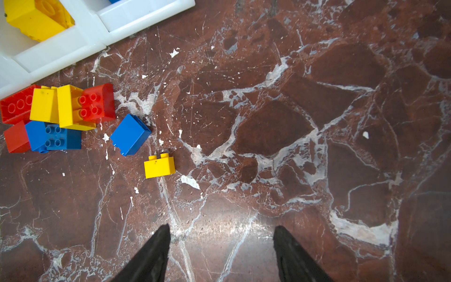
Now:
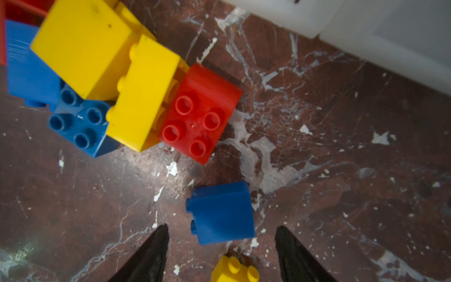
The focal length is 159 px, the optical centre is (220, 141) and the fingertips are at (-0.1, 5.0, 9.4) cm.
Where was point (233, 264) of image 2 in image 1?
[151, 157]
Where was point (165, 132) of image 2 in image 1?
[80, 113]
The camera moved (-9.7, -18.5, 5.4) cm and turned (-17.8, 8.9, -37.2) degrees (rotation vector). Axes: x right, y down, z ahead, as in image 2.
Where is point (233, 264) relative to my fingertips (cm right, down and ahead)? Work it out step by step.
Match in image 1: (151, 157)
Lens distortion: small
With the camera's turn undone = (151, 157) rotated by (17.8, -8.9, 37.2) degrees = (137, 48)
Shift in y = 48 − 264 = -216 px
Pixels from centre = 48 − 141 = -93 px
Depth = (focal length × move down − pixels from centre × move ahead) ÷ shift = (159 × (-18.5) − (-93) × 5.4) ÷ (-216) = (-2941.5 − (-502.2)) ÷ (-216) = -2439.3 ÷ (-216) = 11.3 cm
Right of the camera ≈ 0.9 cm
Down from the camera ≈ 8.2 cm
Offset = (right, down, depth) − fingertips = (0.9, 8.2, 11.3) − (-0.1, 5.0, 9.4) = (1.0, 3.2, 1.9) cm
Between the fingers? no
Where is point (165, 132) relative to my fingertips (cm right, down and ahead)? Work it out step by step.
Match in image 1: (80, 113)
Lens distortion: small
With the camera's turn undone = (80, 113) rotated by (17.8, -8.9, 37.2) degrees = (75, -81)
Shift in y = -81 − 132 = -213 px
Pixels from centre = -81 − 141 = -222 px
Depth = (focal length × move down − pixels from centre × move ahead) ÷ shift = (159 × (-18.5) − (-222) × 5.4) ÷ (-213) = (-2941.5 − (-1198.8)) ÷ (-213) = -1742.7 ÷ (-213) = 8.2 cm
Right of the camera = (x − centre x) × depth ÷ focal length = (165 − 220) × 8.2 ÷ 159 = -2.8 cm
Down from the camera = (y − centre y) × depth ÷ focal length = (132 − 141) × 8.2 ÷ 159 = -0.5 cm
Offset = (right, down, depth) − fingertips = (-2.8, -0.5, 8.2) − (-0.1, 5.0, 9.4) = (-2.7, -5.5, -1.2) cm
Between the fingers? no
